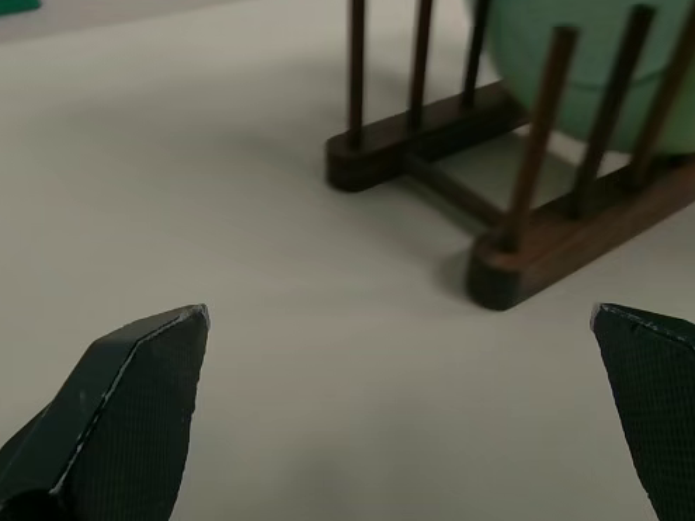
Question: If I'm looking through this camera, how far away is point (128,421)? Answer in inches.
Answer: 2.7 in

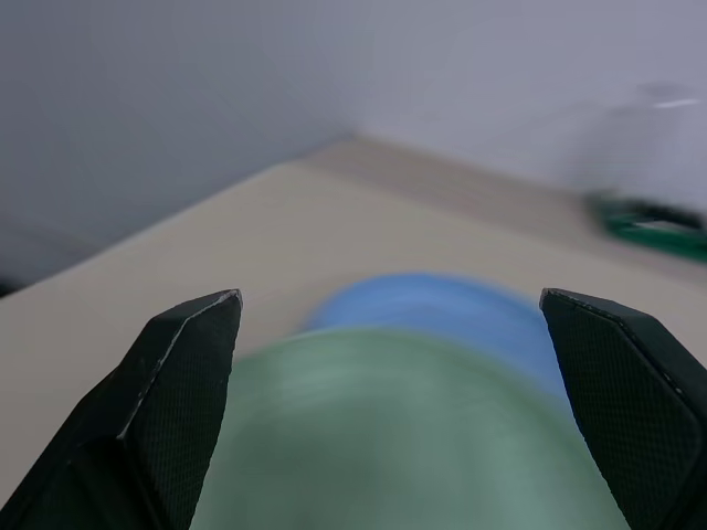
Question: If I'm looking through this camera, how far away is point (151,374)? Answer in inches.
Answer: 2.5 in

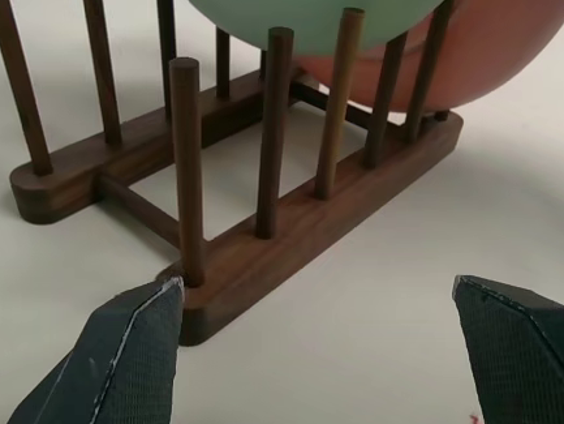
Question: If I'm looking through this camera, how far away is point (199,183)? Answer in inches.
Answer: 6.0 in

